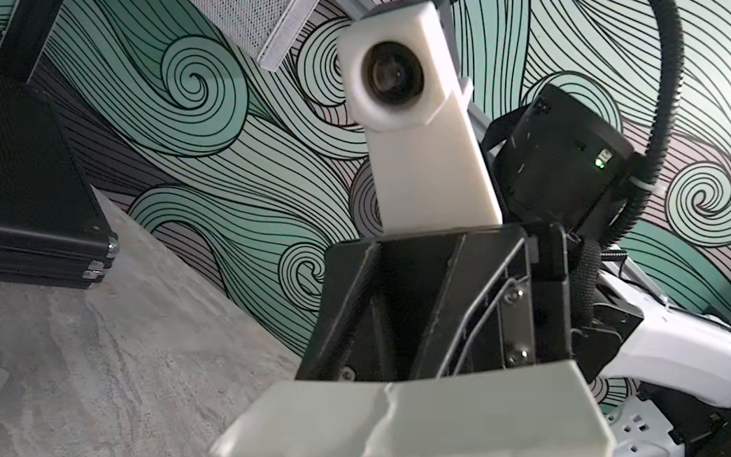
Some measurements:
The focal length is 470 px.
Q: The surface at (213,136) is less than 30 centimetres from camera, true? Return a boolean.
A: False
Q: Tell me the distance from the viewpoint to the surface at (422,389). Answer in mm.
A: About 95 millimetres
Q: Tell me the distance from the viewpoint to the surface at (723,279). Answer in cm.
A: About 62.8 centimetres
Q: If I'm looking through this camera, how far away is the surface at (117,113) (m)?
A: About 0.745 metres
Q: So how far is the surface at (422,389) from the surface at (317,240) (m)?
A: About 0.641 metres
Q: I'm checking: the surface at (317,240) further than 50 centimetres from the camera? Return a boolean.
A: True
